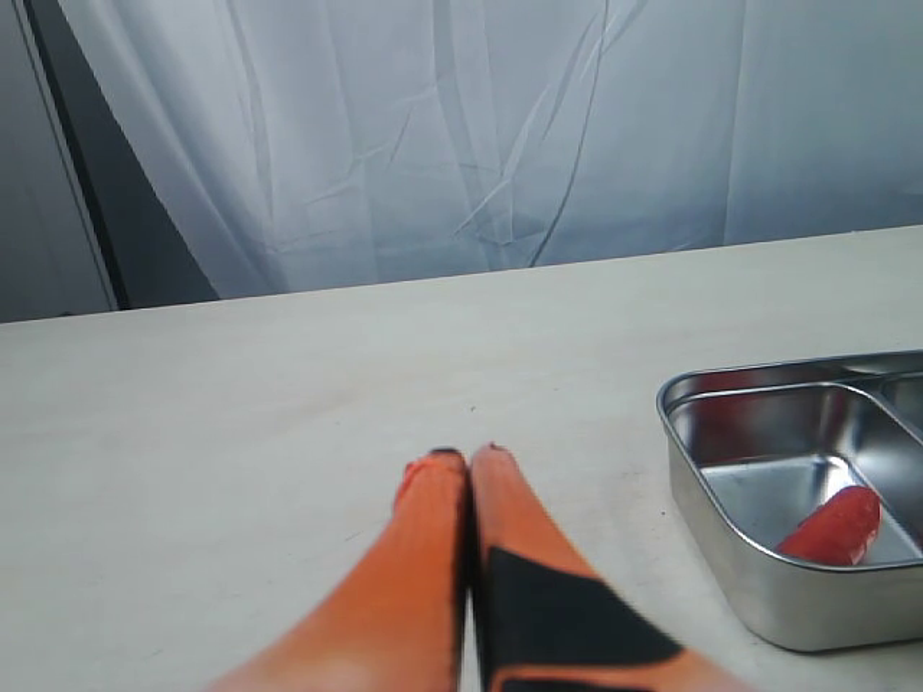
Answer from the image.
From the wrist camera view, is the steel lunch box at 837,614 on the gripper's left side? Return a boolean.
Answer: False
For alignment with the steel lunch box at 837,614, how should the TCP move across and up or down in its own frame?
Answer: Right: 15.4 centimeters, then down: 14.9 centimeters
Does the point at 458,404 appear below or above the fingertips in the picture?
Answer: Above
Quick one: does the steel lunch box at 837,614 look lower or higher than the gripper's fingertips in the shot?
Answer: Lower
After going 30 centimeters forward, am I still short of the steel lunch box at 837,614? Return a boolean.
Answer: False
